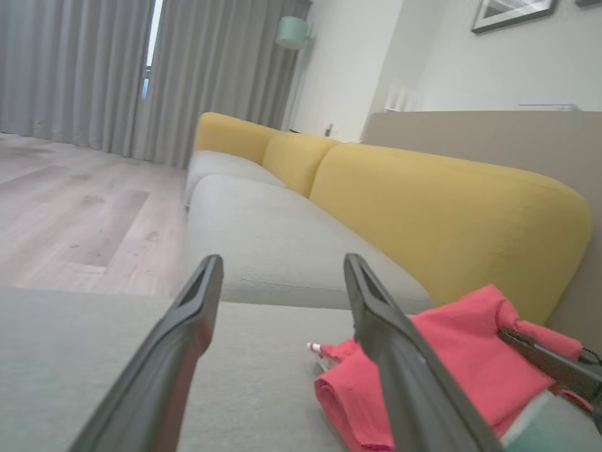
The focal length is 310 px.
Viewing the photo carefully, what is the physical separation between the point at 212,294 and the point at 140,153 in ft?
12.003

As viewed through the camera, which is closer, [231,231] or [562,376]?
[562,376]

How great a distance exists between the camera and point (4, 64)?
259.9cm

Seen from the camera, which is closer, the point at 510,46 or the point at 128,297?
the point at 128,297

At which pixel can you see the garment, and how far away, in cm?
(463,365), 25.6 cm

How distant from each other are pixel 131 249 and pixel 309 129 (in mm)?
1972

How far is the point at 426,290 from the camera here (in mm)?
788

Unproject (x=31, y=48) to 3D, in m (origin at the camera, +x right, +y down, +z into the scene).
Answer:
(-2.514, -1.671, 2.644)

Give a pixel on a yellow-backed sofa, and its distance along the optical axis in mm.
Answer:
(444,214), 842 mm

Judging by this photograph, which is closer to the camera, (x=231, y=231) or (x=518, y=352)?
(x=518, y=352)

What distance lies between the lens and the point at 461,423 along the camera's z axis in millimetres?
56

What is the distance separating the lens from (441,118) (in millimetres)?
1361

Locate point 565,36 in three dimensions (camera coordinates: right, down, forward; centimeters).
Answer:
(101.5, -72.8, 120.8)

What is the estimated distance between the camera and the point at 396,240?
983 millimetres

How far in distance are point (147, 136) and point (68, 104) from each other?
0.778 metres

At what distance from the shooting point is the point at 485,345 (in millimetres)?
274

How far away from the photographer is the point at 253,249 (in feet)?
2.132

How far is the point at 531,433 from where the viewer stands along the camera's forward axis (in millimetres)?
293

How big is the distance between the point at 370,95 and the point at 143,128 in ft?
8.045
